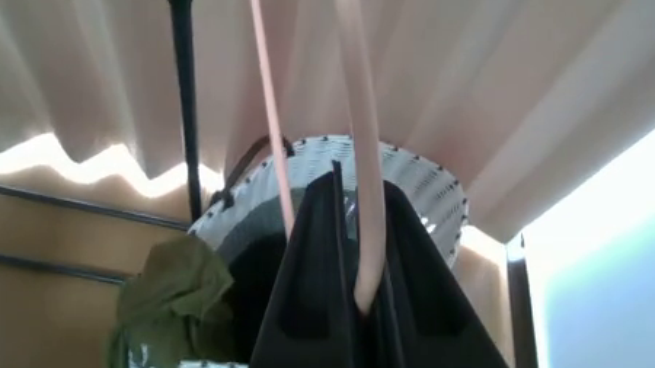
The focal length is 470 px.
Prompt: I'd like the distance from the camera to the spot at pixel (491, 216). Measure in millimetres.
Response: Approx. 1042 millimetres

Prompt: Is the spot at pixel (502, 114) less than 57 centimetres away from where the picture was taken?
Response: Nope

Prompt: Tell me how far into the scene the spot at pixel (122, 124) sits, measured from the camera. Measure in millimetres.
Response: Approx. 981 millimetres

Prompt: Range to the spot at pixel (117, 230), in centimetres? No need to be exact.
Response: Approx. 106 centimetres

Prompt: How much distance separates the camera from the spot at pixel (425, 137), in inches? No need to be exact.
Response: Approx. 36 inches

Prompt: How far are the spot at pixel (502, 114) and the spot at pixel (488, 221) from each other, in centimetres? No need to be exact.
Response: Approx. 32 centimetres

